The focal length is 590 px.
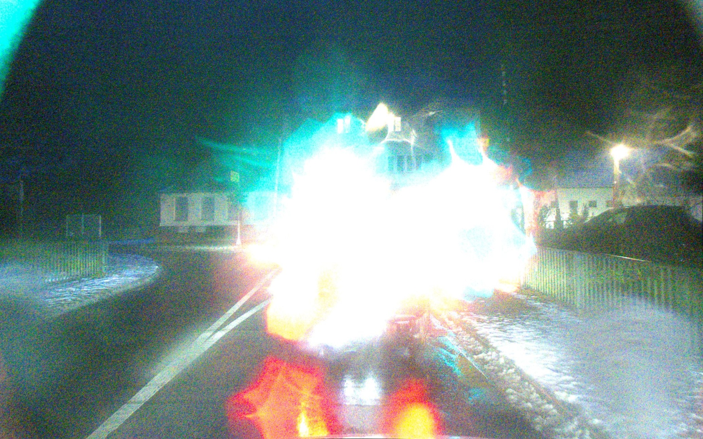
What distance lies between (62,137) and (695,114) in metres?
62.1

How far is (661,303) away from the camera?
675 cm

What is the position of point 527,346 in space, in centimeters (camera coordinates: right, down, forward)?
(196, 144, 680)

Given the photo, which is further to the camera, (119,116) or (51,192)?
(119,116)

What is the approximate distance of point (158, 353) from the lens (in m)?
7.10

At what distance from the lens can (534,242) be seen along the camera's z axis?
13.7 m

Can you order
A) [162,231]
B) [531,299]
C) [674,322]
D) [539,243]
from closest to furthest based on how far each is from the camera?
[674,322] → [531,299] → [539,243] → [162,231]

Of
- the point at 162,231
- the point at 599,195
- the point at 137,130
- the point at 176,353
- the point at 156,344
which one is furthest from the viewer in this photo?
the point at 137,130

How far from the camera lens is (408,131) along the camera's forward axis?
47.9m

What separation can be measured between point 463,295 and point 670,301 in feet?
17.1

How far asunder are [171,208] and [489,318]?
44328mm

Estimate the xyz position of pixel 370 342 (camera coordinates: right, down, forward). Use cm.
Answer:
(16, 147, 717)

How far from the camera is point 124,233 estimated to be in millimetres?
58186

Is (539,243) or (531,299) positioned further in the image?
(539,243)

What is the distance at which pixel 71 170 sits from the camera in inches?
2441

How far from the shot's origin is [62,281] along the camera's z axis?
601 inches

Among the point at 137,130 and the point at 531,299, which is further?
the point at 137,130

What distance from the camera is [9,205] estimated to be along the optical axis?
22991 mm

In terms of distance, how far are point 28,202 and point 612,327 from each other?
2121 centimetres

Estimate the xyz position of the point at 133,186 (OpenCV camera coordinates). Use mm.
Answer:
(-23697, -3016, 62508)

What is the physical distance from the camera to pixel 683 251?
1090 centimetres

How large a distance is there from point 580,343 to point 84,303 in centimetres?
874

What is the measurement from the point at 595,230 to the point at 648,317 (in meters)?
7.97
